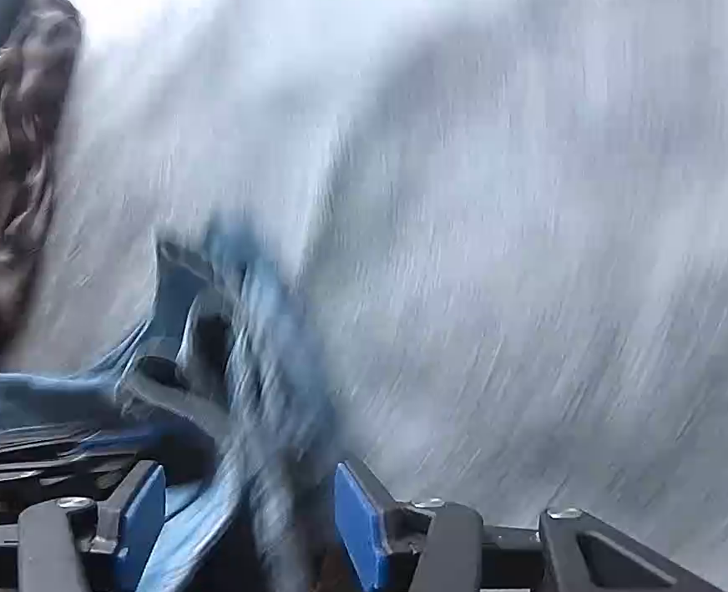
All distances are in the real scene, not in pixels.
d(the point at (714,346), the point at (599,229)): 2.3 inches
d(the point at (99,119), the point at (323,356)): 15.3 inches
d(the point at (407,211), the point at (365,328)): 2.1 inches
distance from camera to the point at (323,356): 10.5 inches
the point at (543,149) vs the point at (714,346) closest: The point at (714,346)
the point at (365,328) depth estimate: 10.2 inches
